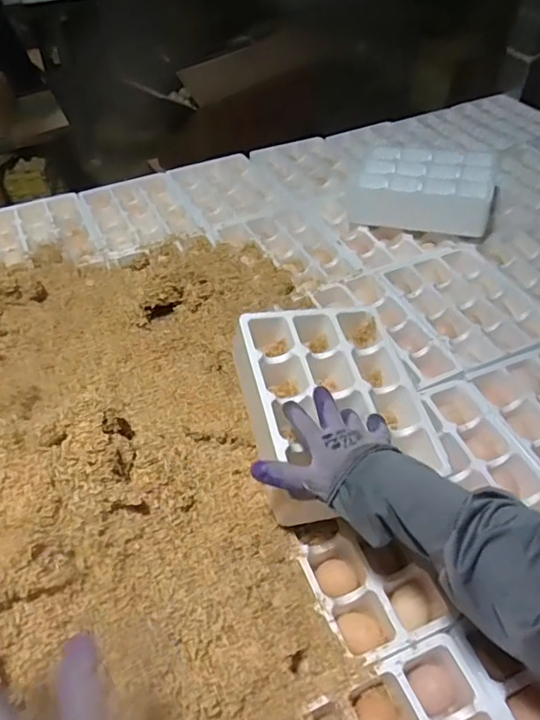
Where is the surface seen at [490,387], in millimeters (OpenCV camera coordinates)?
(295, 37, 724)

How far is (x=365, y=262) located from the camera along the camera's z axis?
92.0 cm

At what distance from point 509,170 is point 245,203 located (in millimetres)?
536

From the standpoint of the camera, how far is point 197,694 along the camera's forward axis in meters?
0.443

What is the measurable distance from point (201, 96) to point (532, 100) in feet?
3.346

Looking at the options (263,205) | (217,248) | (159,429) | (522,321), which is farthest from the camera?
(263,205)

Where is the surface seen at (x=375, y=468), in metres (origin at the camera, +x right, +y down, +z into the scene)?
(0.091, 0.093, 0.463)

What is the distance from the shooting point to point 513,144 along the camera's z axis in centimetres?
109.7

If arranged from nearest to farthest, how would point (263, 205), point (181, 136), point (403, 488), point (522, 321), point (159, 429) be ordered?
point (403, 488) → point (159, 429) → point (522, 321) → point (263, 205) → point (181, 136)

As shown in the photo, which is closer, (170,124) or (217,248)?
(217,248)

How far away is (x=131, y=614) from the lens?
444 mm

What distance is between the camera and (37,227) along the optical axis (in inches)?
39.09

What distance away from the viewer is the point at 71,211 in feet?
3.339

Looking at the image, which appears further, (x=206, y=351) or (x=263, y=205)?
(x=263, y=205)

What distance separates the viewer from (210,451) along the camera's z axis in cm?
61.1

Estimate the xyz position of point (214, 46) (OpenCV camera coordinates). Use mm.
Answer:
(-225, -1272, 2156)

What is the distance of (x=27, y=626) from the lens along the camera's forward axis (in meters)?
0.396

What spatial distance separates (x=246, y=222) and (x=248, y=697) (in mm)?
759

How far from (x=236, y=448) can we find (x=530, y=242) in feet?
2.175

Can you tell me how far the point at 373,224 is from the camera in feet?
3.191

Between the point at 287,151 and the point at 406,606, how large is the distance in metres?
0.968

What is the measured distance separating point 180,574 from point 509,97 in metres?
1.305
